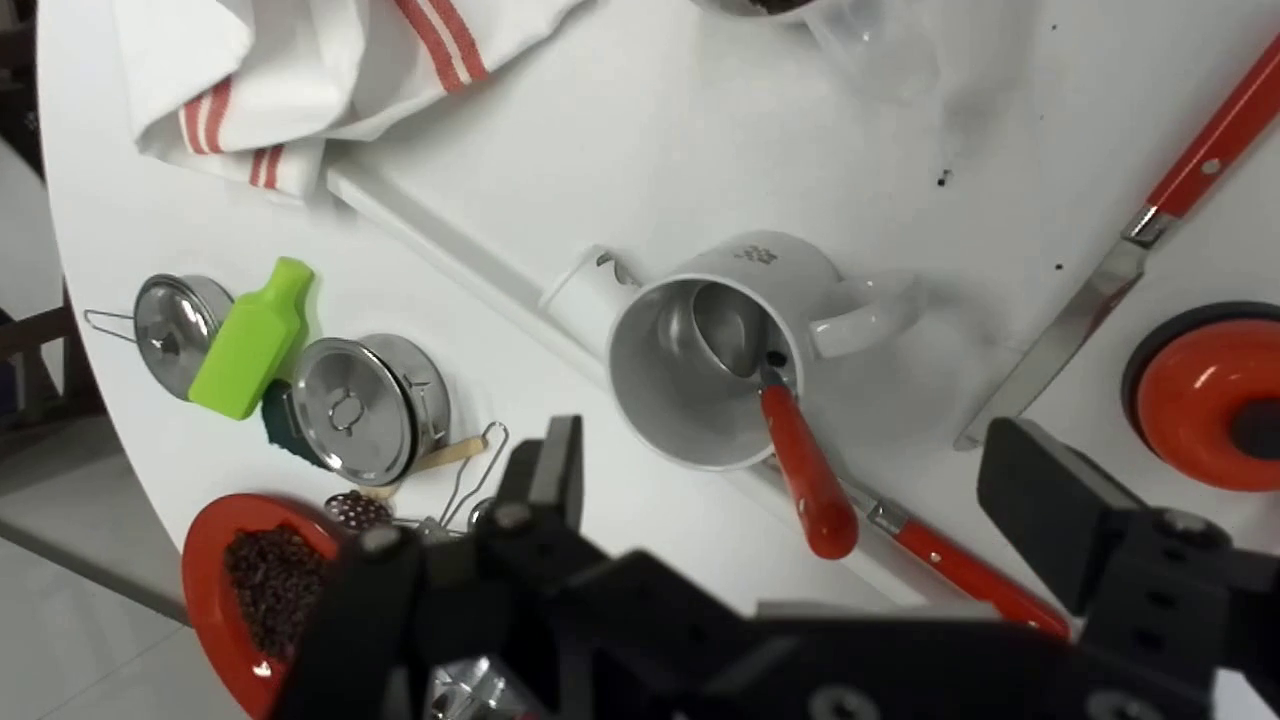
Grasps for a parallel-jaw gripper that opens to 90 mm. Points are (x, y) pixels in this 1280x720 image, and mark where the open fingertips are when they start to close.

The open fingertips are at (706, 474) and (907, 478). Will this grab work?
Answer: Yes

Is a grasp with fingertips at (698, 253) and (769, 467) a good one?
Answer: Yes

